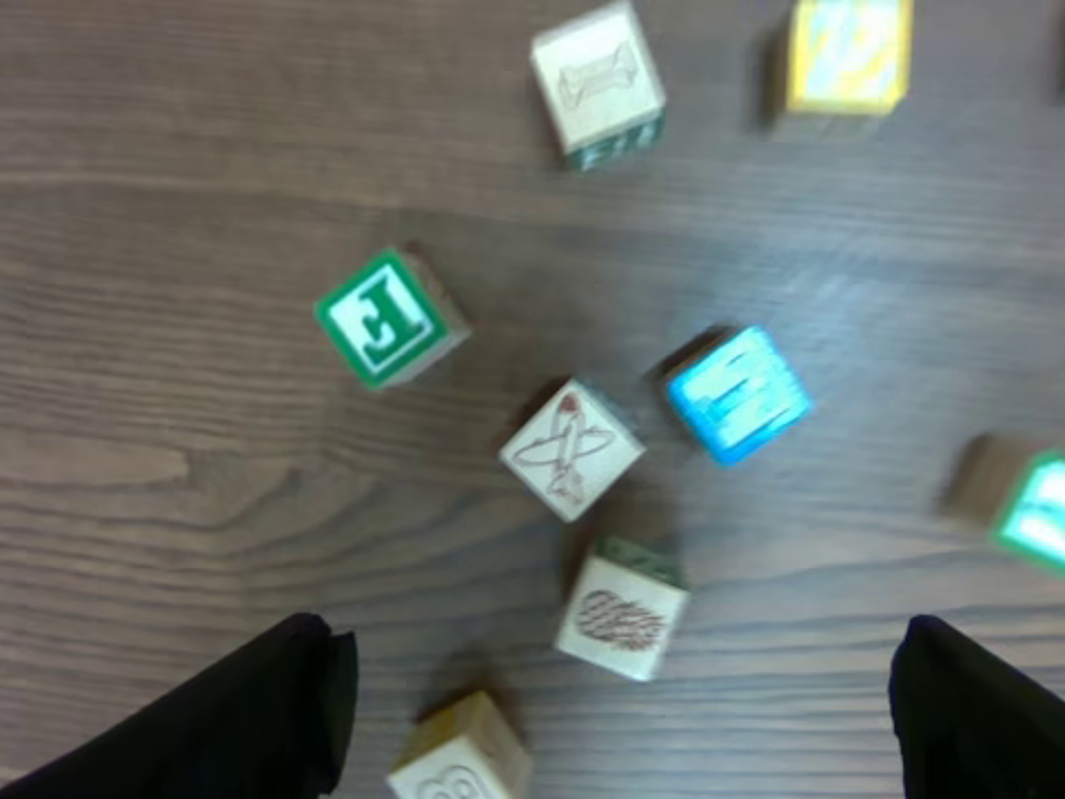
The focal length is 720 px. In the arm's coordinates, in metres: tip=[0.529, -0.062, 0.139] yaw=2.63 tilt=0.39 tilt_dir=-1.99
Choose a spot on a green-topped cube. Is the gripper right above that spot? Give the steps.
Green-topped cube: at (1055, 509)
Going straight down, the gripper lands at: (607, 492)
Error right in the picture ≈ 0.126 m
Error up in the picture ≈ -0.003 m
Picture right, in the arm's axes = (cos(yaw), sin(yaw)) = (cos(2.63), sin(2.63)) = (-0.872, 0.490)
Picture up, in the arm's axes = (-sin(yaw), cos(yaw)) = (-0.490, -0.872)
Move = error right × picture right + error up × picture up = 0.126 × (-0.872, 0.490) + (-0.003) × (-0.490, -0.872) = (-0.108, 0.064) m
New position = tip + move = (0.529, -0.062) + (-0.108, 0.064) = (0.421, 0.002) m
Distance to move = √((-0.108)² + 0.064²) = 0.126 m
Lined up (within 0.02 m)? 0.126 ≥ 0.02, so no
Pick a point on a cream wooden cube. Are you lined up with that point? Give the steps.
Cream wooden cube: at (464, 762)
Going straight down, the gripper lands at: (607, 492)
Error right in the picture ≈ -0.042 m
Error up in the picture ≈ -0.084 m
Picture right, in the arm's axes = (cos(yaw), sin(yaw)) = (cos(2.63), sin(2.63)) = (-0.872, 0.490)
Picture up, in the arm's axes = (-sin(yaw), cos(yaw)) = (-0.490, -0.872)
Move = error right × picture right + error up × picture up = -0.042 × (-0.872, 0.490) + (-0.084) × (-0.490, -0.872) = (0.078, 0.053) m
New position = tip + move = (0.529, -0.062) + (0.078, 0.053) = (0.607, -0.009) m
Distance to move = √(0.078² + 0.053²) = 0.094 m
Lined up (within 0.02 m)? 0.094 ≥ 0.02, so no
